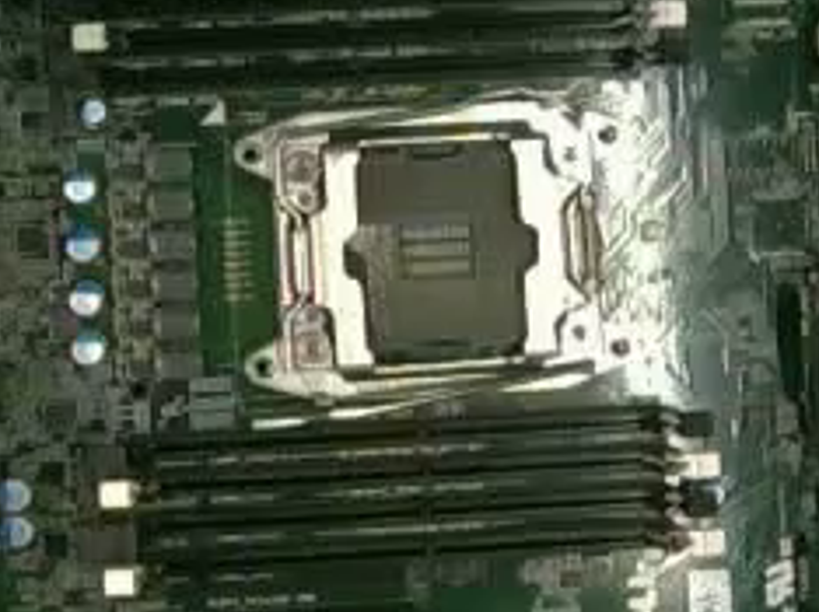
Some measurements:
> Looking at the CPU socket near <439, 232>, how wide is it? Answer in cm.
roughly 8 cm
